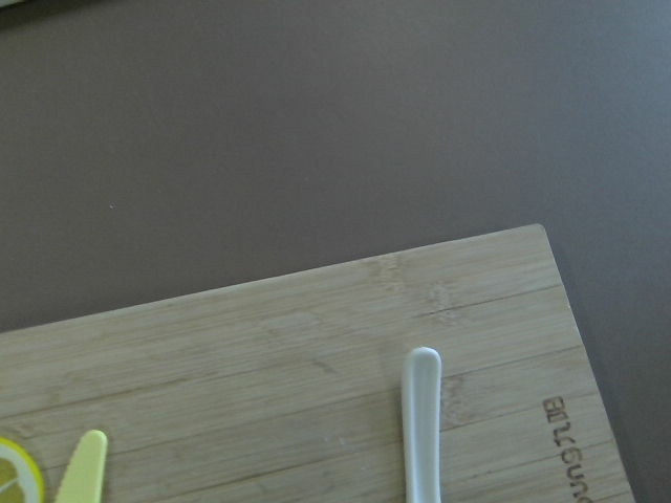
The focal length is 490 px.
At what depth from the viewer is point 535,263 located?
24.3 cm

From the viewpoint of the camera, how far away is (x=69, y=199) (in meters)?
0.253

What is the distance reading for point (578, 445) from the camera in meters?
0.220

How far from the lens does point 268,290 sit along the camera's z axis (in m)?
0.232

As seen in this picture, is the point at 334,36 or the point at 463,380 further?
the point at 334,36

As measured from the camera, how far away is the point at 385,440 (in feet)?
0.711

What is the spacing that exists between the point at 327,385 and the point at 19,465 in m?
0.133

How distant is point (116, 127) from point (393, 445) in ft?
0.712

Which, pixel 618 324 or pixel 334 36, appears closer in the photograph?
pixel 618 324

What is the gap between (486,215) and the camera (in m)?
0.265

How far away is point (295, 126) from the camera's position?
0.892ft

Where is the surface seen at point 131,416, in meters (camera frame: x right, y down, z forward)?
(-0.089, 0.071, 0.213)

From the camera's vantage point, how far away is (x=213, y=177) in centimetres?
26.1

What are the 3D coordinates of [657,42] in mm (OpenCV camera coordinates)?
(201, -133, 303)

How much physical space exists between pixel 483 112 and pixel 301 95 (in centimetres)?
10.5

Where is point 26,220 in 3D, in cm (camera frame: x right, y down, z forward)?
(-15.8, -1.7, 24.9)

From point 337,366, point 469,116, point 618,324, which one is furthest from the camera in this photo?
point 469,116

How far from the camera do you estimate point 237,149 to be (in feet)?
0.874

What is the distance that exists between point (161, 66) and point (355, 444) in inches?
8.96

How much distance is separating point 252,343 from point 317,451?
0.183 ft

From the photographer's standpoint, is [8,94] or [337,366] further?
[8,94]

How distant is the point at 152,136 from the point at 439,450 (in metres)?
0.215

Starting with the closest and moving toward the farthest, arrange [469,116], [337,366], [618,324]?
[337,366]
[618,324]
[469,116]
